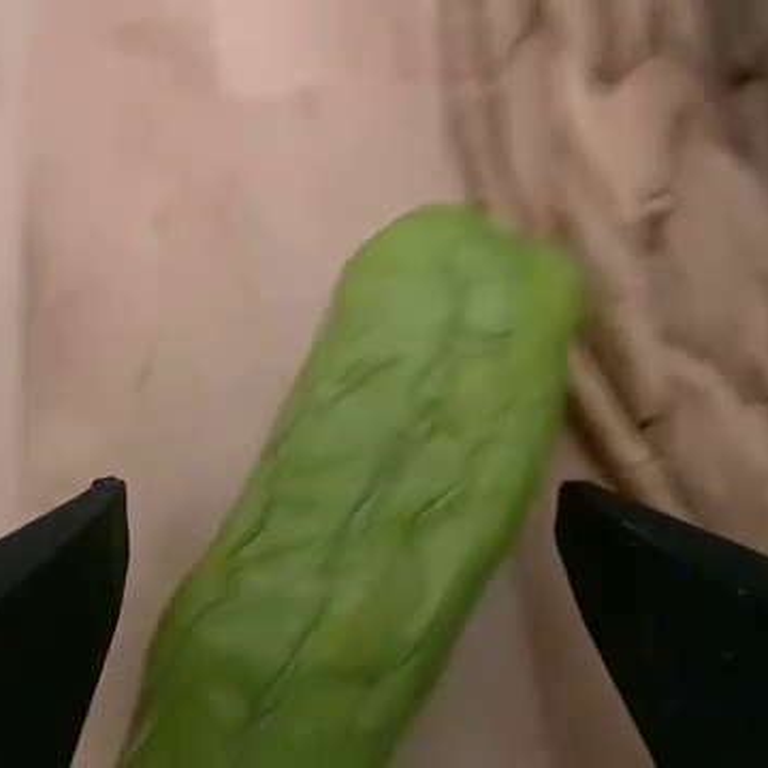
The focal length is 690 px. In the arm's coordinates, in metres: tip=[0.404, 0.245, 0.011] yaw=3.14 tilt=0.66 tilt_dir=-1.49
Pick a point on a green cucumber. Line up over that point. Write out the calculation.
Green cucumber: at (325, 600)
Going straight down, the gripper lands at: (356, 504)
Error right in the image ≈ -0.005 m
Error up in the image ≈ -0.014 m
Image right, in the arm's axes = (cos(yaw), sin(yaw)) = (cos(3.14), sin(3.14)) = (-1.000, 0.002)
Image up, in the arm's axes = (-sin(yaw), cos(yaw)) = (-0.002, -1.000)
Move = error right × image right + error up × image up = -0.005 × (-1.000, 0.002) + (-0.014) × (-0.002, -1.000) = (0.005, 0.014) m
Target = tip + move = (0.404, 0.245) + (0.005, 0.014) = (0.409, 0.259) m
Distance to move = √(0.005² + 0.014²) = 0.015 m
Lined up before the move (within 0.02 m)? 0.015 < 0.02, so yes
